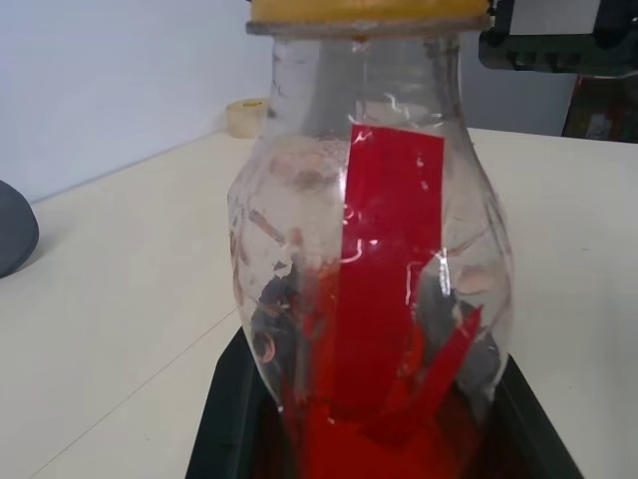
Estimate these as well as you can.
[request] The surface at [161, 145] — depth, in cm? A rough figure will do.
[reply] 71 cm.
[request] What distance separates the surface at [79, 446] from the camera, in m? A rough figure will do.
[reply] It's about 0.23 m away.
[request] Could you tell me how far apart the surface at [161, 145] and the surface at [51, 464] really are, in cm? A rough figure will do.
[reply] 58 cm
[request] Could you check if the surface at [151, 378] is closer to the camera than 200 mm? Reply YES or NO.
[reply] NO.
